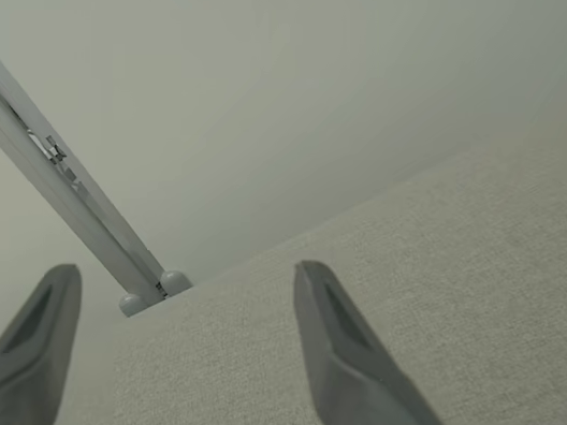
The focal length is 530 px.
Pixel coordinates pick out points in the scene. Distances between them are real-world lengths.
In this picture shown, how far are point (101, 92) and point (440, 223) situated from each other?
1.451 feet

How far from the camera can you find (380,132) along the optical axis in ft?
2.30

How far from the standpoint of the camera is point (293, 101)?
2.192 ft

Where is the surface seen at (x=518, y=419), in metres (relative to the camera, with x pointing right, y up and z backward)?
(0.099, -0.089, -0.245)

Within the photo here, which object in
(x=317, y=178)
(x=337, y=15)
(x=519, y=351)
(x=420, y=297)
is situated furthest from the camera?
(x=317, y=178)

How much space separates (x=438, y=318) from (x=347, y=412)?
9.36 inches

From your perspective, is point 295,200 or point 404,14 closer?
point 404,14

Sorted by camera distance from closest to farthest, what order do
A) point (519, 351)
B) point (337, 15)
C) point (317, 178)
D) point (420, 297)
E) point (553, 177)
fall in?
point (519, 351), point (420, 297), point (553, 177), point (337, 15), point (317, 178)

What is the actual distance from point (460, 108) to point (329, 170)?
170 mm

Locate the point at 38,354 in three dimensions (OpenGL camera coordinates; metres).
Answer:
(-0.037, -0.022, -0.075)

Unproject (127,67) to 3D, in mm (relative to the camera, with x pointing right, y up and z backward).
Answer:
(-188, 176, -622)

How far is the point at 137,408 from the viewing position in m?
0.35

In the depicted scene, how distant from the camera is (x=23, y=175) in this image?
66.5 centimetres

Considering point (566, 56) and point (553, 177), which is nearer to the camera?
point (553, 177)

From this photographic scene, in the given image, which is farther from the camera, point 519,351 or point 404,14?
point 404,14

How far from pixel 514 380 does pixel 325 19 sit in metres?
0.47

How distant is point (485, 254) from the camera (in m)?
0.34

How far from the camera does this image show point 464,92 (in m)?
0.69

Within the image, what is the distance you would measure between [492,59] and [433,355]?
1.584 feet

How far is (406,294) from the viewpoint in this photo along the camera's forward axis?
33.4 cm

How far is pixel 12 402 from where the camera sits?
68mm

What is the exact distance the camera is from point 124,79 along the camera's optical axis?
0.63 m

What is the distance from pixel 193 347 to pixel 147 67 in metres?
0.38
